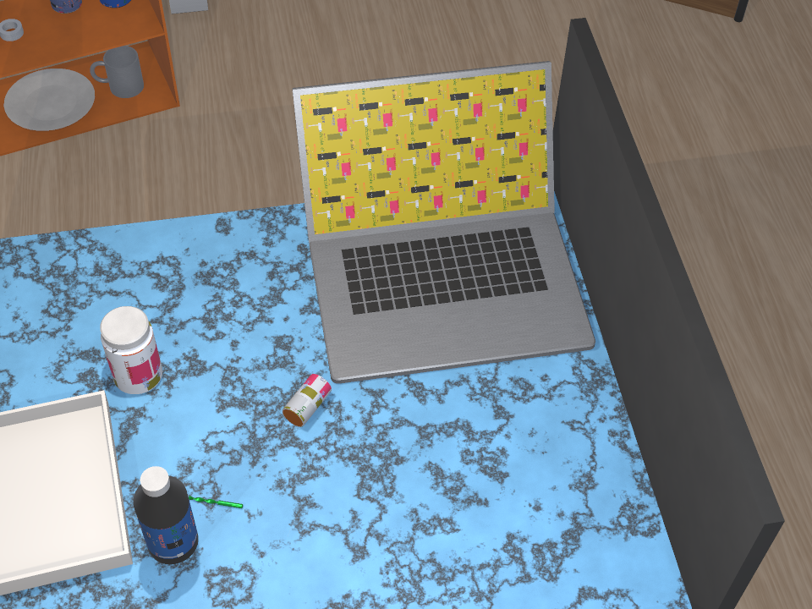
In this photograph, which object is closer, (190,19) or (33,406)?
(33,406)

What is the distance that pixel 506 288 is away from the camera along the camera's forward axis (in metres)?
1.645

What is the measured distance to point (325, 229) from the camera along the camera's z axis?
5.521 feet

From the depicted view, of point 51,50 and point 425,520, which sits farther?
point 51,50

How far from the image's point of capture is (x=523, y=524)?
1448 mm

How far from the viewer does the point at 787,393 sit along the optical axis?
93.73 inches

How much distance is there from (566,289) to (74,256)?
2.199 feet

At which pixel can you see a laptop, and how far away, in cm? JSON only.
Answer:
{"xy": [436, 222], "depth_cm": 170.5}

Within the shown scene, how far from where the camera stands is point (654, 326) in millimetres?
1395

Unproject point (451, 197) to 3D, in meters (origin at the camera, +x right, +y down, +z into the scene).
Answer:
(0.062, -0.147, 1.694)

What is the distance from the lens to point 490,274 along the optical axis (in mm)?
1658

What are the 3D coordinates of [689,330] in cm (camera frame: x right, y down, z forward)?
(29.6, 2.7, 128.1)

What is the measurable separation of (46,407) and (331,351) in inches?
14.06

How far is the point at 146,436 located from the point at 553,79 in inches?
66.54

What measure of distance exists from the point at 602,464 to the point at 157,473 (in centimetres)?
53.8

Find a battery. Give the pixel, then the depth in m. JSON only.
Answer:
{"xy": [306, 400], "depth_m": 1.508}

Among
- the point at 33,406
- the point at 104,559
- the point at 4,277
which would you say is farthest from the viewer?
the point at 4,277

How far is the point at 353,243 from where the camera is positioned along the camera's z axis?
5.533ft

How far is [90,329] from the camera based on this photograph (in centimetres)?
160.6
